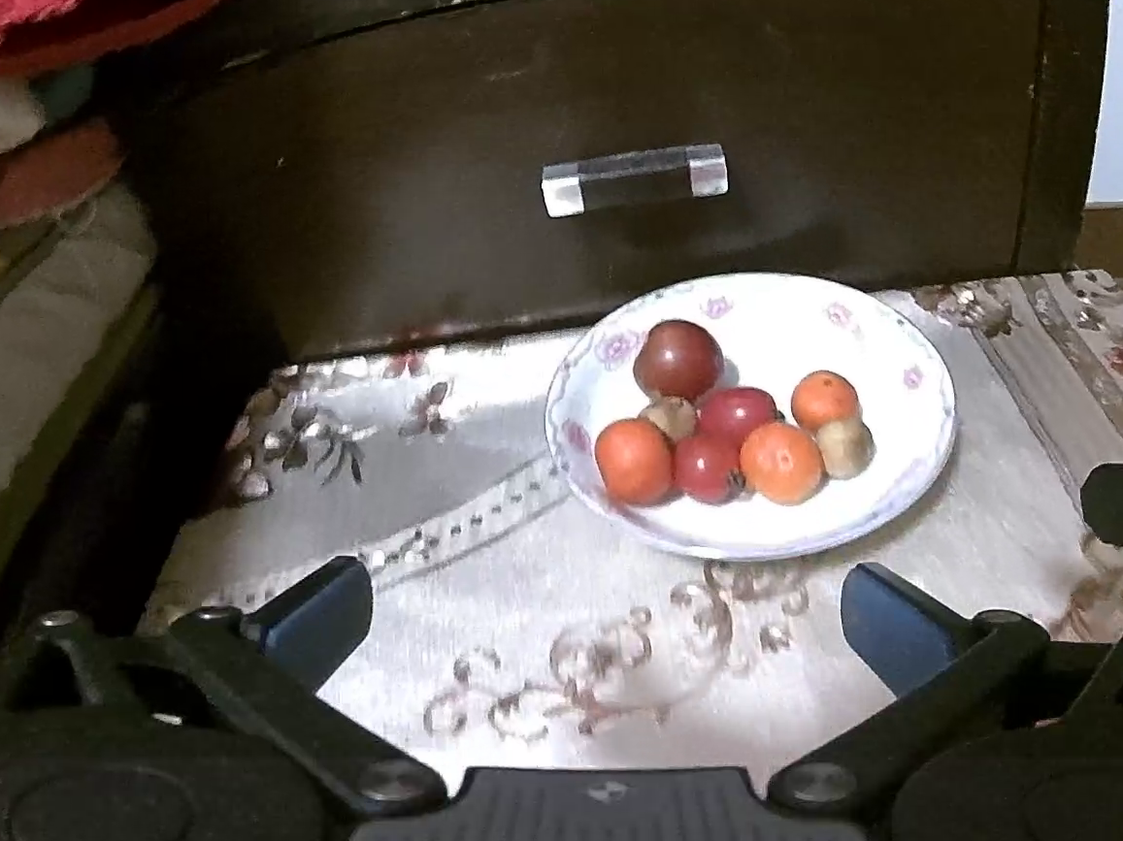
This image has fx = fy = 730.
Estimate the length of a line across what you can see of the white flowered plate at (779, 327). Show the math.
Physical span: about 17.7 cm
Edge pixels: (545, 417), (955, 417)
Apparent span = 955 - 545 = 410 px
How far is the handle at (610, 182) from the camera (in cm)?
34.9
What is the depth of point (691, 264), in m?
0.385
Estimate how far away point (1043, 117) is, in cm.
31.9
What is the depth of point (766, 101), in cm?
32.5
